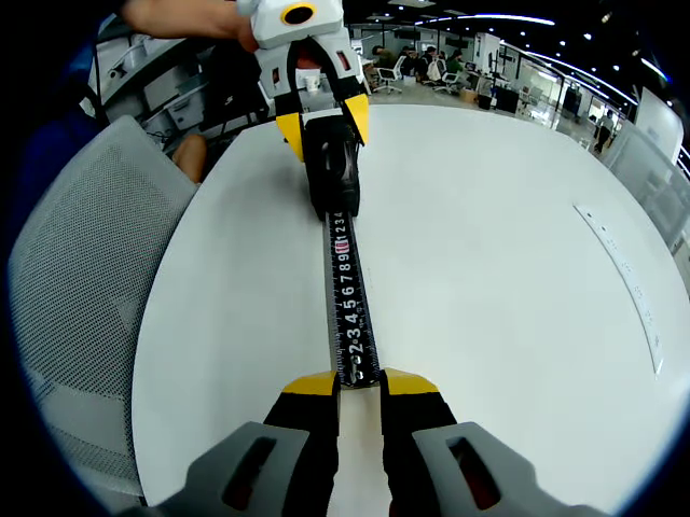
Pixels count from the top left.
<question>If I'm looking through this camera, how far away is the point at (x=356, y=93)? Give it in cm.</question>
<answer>about 16.5 centimeters</answer>
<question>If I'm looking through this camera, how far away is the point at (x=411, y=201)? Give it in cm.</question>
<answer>about 22.4 centimeters</answer>
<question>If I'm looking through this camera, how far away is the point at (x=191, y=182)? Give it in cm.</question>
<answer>about 29.3 centimeters</answer>
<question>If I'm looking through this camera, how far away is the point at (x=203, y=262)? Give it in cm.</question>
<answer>about 19.6 centimeters</answer>
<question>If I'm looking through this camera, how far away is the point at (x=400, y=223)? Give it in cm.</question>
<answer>about 20.6 centimeters</answer>
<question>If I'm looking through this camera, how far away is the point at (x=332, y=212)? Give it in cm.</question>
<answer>about 19.5 centimeters</answer>
